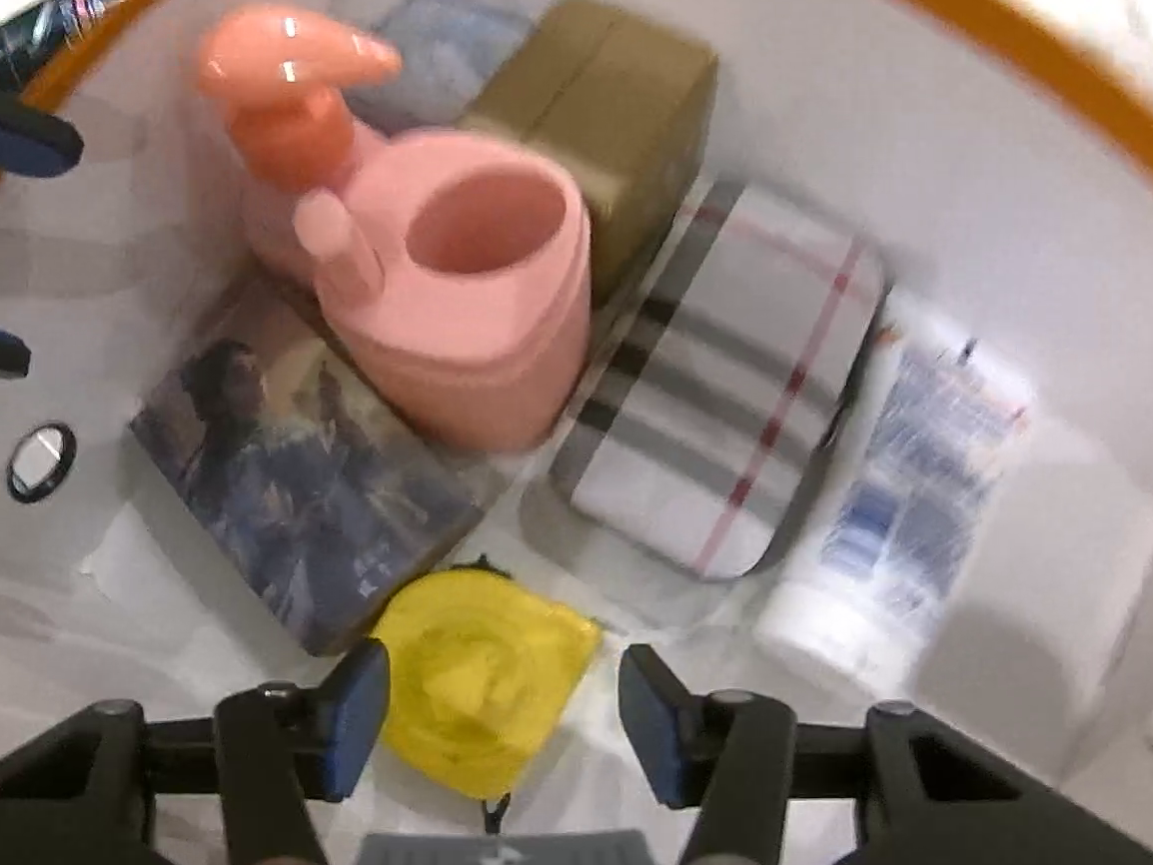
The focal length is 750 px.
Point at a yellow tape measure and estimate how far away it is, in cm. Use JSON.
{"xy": [478, 690], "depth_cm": 17.1}
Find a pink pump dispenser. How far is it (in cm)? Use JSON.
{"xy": [459, 290], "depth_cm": 13.2}
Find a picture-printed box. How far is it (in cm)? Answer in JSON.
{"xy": [310, 479], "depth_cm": 17.4}
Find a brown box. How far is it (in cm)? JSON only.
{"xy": [618, 109], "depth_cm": 14.2}
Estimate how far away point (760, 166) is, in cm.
17.5
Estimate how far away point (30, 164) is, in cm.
10.0
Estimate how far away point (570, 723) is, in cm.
18.0
